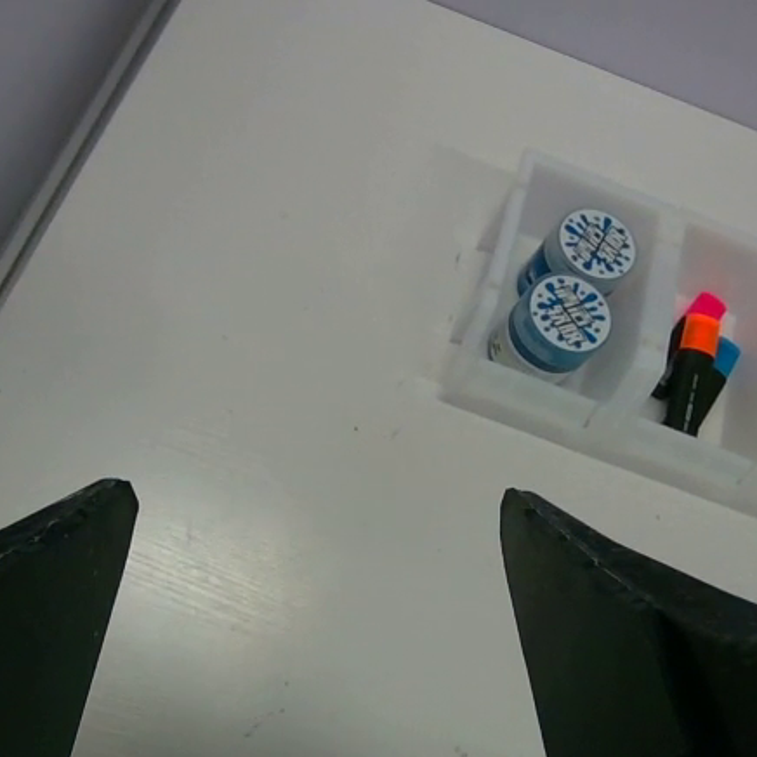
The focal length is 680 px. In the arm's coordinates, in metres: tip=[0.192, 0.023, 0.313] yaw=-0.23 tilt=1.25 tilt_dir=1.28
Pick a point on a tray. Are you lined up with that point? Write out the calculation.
Tray: pixel (549, 396)
Going straight down, the gripper lands at: (246, 615)
Offset right in the picture ≈ 0.196 m
Offset up in the picture ≈ 0.146 m
Picture right, in the arm's axes = (cos(yaw), sin(yaw)) = (cos(-0.23), sin(-0.23)) = (0.974, -0.228)
Picture up, in the arm's axes = (-sin(yaw), cos(yaw)) = (0.228, 0.974)
Move = offset right × picture right + offset up × picture up = 0.196 × (0.974, -0.228) + 0.146 × (0.228, 0.974) = (0.224, 0.098) m
New position = tip + move = (0.192, 0.023) + (0.224, 0.098) = (0.416, 0.121) m
Length of the move = √(0.224² + 0.098²) = 0.244 m
Lined up (within 0.02 m)? 0.244 ≥ 0.02, so no
